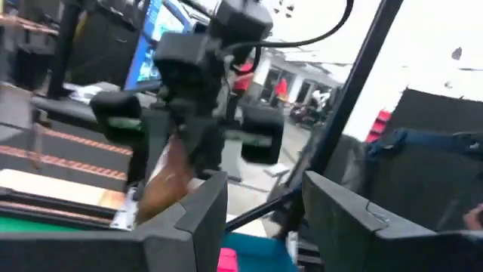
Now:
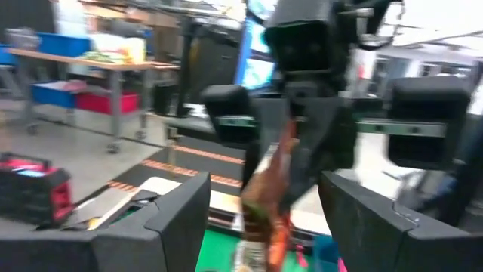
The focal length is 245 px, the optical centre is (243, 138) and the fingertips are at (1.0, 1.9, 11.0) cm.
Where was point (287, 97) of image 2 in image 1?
[171, 110]
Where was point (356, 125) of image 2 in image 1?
[224, 133]
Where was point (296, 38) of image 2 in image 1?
[181, 68]
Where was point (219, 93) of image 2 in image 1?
[110, 99]
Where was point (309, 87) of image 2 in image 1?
[188, 105]
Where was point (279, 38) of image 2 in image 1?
[166, 66]
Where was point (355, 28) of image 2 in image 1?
[223, 68]
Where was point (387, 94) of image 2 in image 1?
[242, 116]
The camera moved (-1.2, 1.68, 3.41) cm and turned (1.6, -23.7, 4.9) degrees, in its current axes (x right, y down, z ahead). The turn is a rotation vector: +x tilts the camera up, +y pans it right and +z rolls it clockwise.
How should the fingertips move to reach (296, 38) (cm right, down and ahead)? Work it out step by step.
Match in image 1: (181, 68)
Lens distortion: small
With the camera's turn undone = (181, 68) rotated by (-1.6, 23.7, -4.9) degrees = (279, 78)
Disparity in y = 78 - 38 = 40 px
Pixels from centre = 78 - 138 = -60 px
Depth = (focal length * move down - pixels from centre * move ahead) / disparity = (245 * 1.68 - (-60) * 3.41) / 40 = (411.6 - (-204.6)) / 40 = 616.2 / 40 = 15.4 cm
Right of the camera = (x - centre x) * depth / focal length = (296 - 243) * 15.4 / 245 = 3.3 cm
Down from the camera = (y - centre y) * depth / focal length = (38 - 138) * 15.4 / 245 = -6.3 cm
From the fingertips = (right, down, depth) - fingertips = (3.3, -6.3, 15.4) - (1.0, 1.9, 11.0) = (2.3, -8.2, 4.4) cm
Between the fingers? no
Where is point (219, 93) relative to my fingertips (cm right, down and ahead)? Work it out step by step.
Match in image 1: (110, 99)
Lens distortion: small
With the camera's turn undone = (110, 99) rotated by (-1.6, 23.7, -4.9) degrees = (220, 116)
Disparity in y = 116 - 93 = 23 px
Pixels from centre = 116 - 138 = -22 px
Depth = (focal length * move down - pixels from centre * move ahead) / disparity = (245 * 1.68 - (-22) * 3.41) / 23 = (411.6 - (-75.02)) / 23 = 486.62 / 23 = 21.2 cm
Right of the camera = (x - centre x) * depth / focal length = (219 - 243) * 21.2 / 245 = -2.1 cm
Down from the camera = (y - centre y) * depth / focal length = (93 - 138) * 21.2 / 245 = -3.9 cm
From the fingertips = (right, down, depth) - fingertips = (-2.1, -3.9, 21.2) - (1.0, 1.9, 11.0) = (-3.1, -5.8, 10.2) cm
Between the fingers? no
